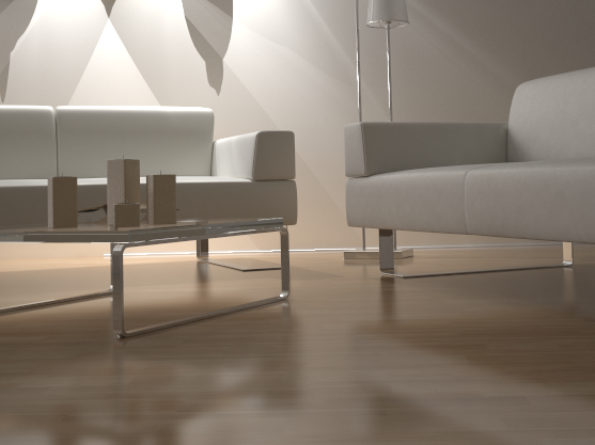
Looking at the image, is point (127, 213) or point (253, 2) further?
point (253, 2)

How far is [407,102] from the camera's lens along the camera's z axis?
16.3 ft

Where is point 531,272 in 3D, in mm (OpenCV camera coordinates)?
(872, 185, 3493)

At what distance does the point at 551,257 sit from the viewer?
4.13 metres

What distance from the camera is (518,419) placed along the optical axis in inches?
53.7

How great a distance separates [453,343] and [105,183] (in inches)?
77.2

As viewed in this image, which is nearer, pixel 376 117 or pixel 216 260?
pixel 216 260

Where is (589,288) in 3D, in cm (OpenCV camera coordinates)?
(91, 21, 293)

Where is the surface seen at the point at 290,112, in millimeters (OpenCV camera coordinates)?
(-40, -595, 5020)

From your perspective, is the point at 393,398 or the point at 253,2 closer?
the point at 393,398

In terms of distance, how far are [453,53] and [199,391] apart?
3656 mm

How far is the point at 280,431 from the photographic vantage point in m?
1.35

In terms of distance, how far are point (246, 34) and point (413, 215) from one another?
2.31 meters

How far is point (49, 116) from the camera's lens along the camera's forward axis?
4160mm

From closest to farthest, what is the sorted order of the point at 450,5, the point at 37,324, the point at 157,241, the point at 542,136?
the point at 157,241 < the point at 37,324 < the point at 542,136 < the point at 450,5

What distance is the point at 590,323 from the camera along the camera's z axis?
7.29 ft

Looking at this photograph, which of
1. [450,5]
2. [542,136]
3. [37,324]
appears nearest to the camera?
[37,324]

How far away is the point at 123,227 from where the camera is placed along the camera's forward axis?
7.97 ft

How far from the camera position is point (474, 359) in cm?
183

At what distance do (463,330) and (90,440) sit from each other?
42.6 inches

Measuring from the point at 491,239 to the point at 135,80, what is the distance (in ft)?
6.90

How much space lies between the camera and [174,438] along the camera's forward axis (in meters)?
1.34

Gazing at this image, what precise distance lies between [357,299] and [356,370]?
1090 mm
